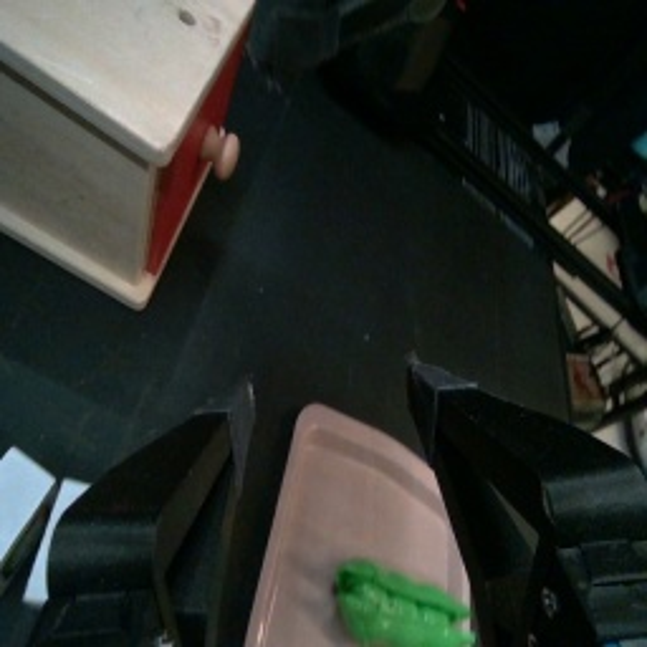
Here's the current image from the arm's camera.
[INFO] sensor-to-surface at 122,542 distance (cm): 6.9
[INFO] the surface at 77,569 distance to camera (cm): 6.8
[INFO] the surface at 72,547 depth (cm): 6.9
